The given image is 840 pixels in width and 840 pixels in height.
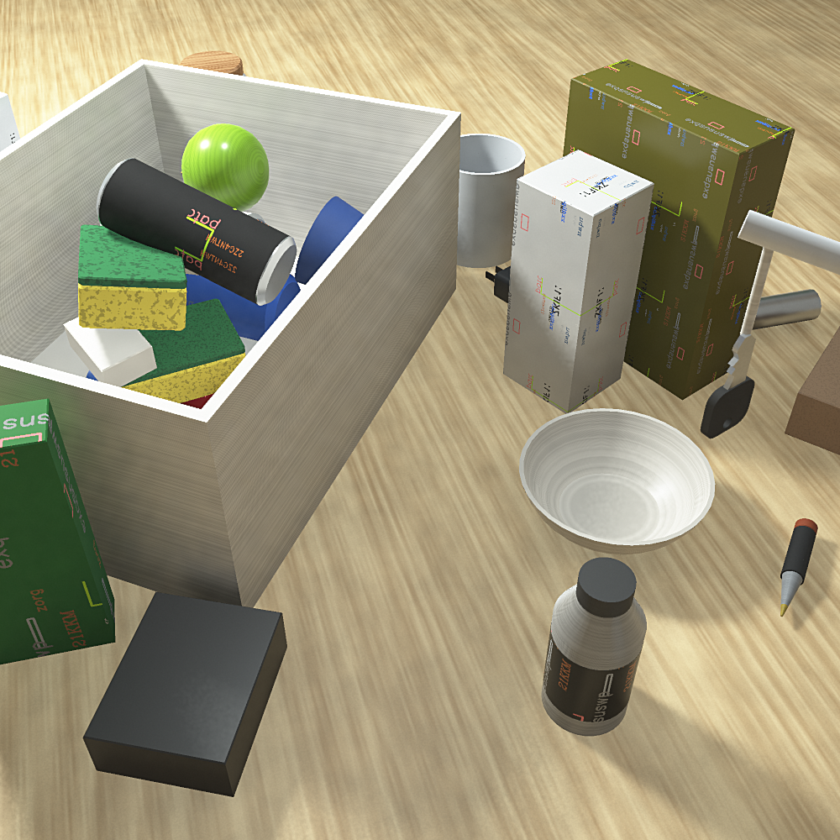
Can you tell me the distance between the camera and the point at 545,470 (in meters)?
0.709

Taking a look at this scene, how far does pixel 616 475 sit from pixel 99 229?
0.412 meters

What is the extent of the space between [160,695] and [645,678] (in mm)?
285

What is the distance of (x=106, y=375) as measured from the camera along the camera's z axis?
658 mm

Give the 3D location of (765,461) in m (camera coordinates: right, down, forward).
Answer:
(0.258, 0.031, 0.741)

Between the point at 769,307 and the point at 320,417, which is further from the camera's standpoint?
the point at 769,307

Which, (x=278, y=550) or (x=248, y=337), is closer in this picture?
(x=278, y=550)

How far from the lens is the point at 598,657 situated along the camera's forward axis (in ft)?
1.708

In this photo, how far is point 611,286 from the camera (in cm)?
72.5

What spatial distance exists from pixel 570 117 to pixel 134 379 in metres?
0.380

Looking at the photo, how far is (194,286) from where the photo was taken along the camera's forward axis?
2.683 feet

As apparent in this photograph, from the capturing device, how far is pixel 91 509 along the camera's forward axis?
61.5 cm

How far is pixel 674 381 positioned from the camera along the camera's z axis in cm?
79.1

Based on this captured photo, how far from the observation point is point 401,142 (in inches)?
32.49

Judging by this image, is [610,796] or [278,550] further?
[278,550]

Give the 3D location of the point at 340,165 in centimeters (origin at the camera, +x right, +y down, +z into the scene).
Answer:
(-6.9, -22.1, 86.2)

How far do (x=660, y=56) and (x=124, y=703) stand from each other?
3.640 feet
